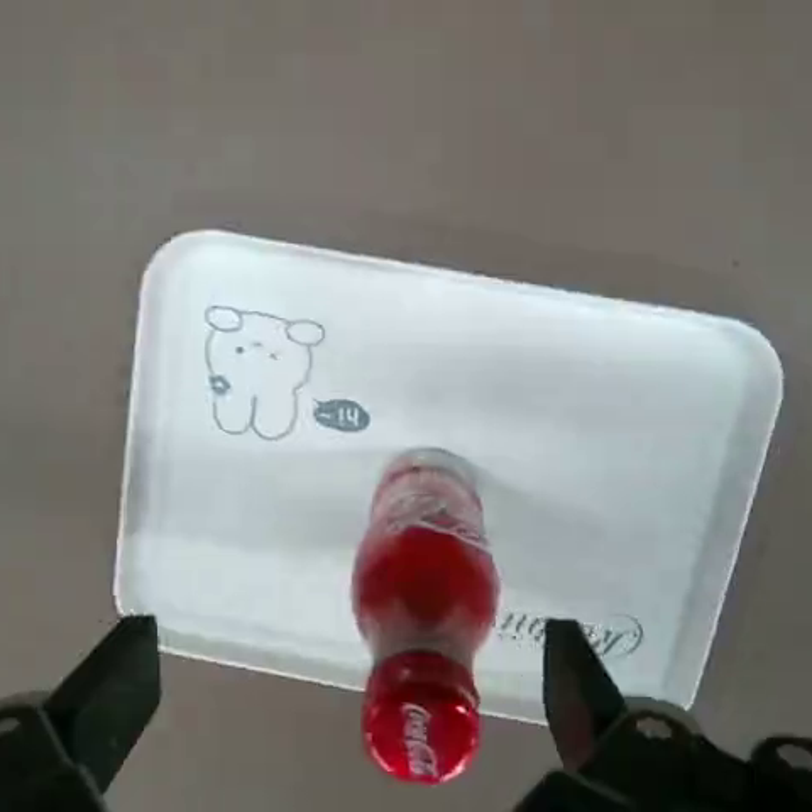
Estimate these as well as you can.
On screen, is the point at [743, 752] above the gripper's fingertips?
no
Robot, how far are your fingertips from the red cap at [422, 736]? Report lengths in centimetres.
2.9
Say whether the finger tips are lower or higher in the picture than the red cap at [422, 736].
higher
